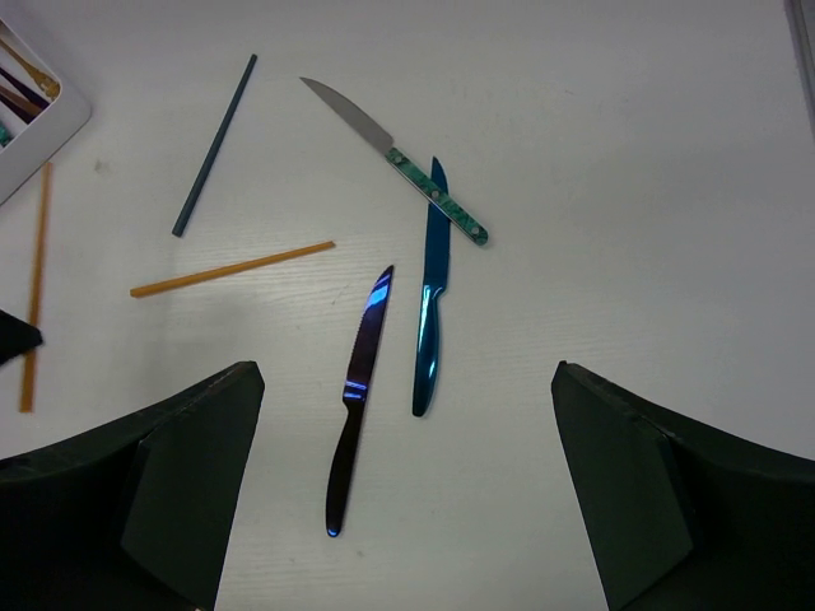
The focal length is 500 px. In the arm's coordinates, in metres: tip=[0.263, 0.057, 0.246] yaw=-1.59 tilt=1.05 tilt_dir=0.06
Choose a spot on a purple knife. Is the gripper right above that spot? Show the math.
Purple knife: at (359, 396)
Going straight down, the gripper lands at: (451, 390)
Offset right in the image ≈ -0.072 m
Offset up in the image ≈ -0.004 m
Image right, in the arm's axes = (cos(yaw), sin(yaw)) = (cos(-1.59), sin(-1.59)) = (-0.019, -1.000)
Image up, in the arm's axes = (-sin(yaw), cos(yaw)) = (1.000, -0.019)
Move = offset right × image right + offset up × image up = -0.072 × (-0.019, -1.000) + (-0.004) × (1.000, -0.019) = (-0.003, 0.072) m
Goal = tip + move = (0.263, 0.057) + (-0.003, 0.072) = (0.260, 0.129) m
Distance to move = √((-0.003)² + 0.072²) = 0.072 m
Lined up (within 0.02 m)? 0.072 ≥ 0.02, so no
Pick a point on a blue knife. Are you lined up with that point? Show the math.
Blue knife: at (433, 299)
Going straight down, the gripper lands at: (451, 390)
Offset right in the image ≈ -0.012 m
Offset up in the image ≈ 0.072 m
Image right, in the arm's axes = (cos(yaw), sin(yaw)) = (cos(-1.59), sin(-1.59)) = (-0.019, -1.000)
Image up, in the arm's axes = (-sin(yaw), cos(yaw)) = (1.000, -0.019)
Move = offset right × image right + offset up × image up = -0.012 × (-0.019, -1.000) + 0.072 × (1.000, -0.019) = (0.072, 0.011) m
Goal = tip + move = (0.263, 0.057) + (0.072, 0.011) = (0.335, 0.068) m
Distance to move = √(0.072² + 0.011²) = 0.073 m
Lined up (within 0.02 m)? 0.073 ≥ 0.02, so no
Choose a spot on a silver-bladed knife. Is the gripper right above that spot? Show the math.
Silver-bladed knife: at (396, 158)
Going straight down, the gripper lands at: (451, 390)
Offset right in the image ≈ -0.041 m
Offset up in the image ≈ 0.191 m
Image right, in the arm's axes = (cos(yaw), sin(yaw)) = (cos(-1.59), sin(-1.59)) = (-0.019, -1.000)
Image up, in the arm's axes = (-sin(yaw), cos(yaw)) = (1.000, -0.019)
Move = offset right × image right + offset up × image up = -0.041 × (-0.019, -1.000) + 0.191 × (1.000, -0.019) = (0.192, 0.037) m
Goal = tip + move = (0.263, 0.057) + (0.192, 0.037) = (0.455, 0.094) m
Distance to move = √(0.192² + 0.037²) = 0.196 m
Lined up (within 0.02 m)? 0.196 ≥ 0.02, so no
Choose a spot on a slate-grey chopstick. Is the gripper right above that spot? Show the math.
Slate-grey chopstick: at (214, 145)
Going straight down, the gripper lands at: (451, 390)
Offset right in the image ≈ -0.209 m
Offset up in the image ≈ 0.221 m
Image right, in the arm's axes = (cos(yaw), sin(yaw)) = (cos(-1.59), sin(-1.59)) = (-0.019, -1.000)
Image up, in the arm's axes = (-sin(yaw), cos(yaw)) = (1.000, -0.019)
Move = offset right × image right + offset up × image up = -0.209 × (-0.019, -1.000) + 0.221 × (1.000, -0.019) = (0.225, 0.205) m
Goal = tip + move = (0.263, 0.057) + (0.225, 0.205) = (0.488, 0.262) m
Distance to move = √(0.225² + 0.205²) = 0.304 m
Lined up (within 0.02 m)? 0.304 ≥ 0.02, so no
